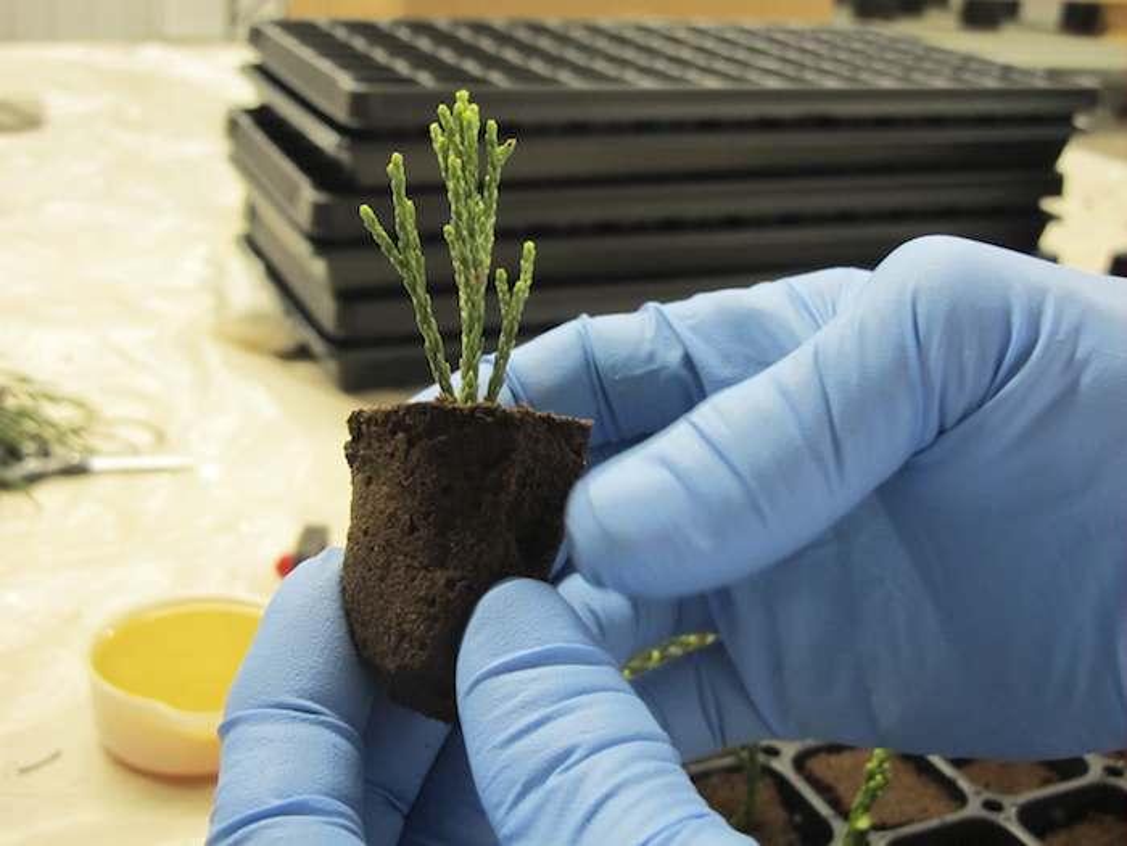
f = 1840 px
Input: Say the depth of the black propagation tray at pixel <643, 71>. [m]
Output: 1.084 m.
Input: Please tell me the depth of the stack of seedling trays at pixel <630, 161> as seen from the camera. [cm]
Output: 102.0 cm.
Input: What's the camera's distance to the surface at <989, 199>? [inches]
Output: 44.5 in.
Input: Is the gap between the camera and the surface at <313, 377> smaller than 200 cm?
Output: Yes.
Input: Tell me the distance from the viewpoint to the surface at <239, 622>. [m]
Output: 0.795 m.
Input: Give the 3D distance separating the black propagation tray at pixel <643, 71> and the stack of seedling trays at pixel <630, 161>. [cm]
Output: 9.0 cm.
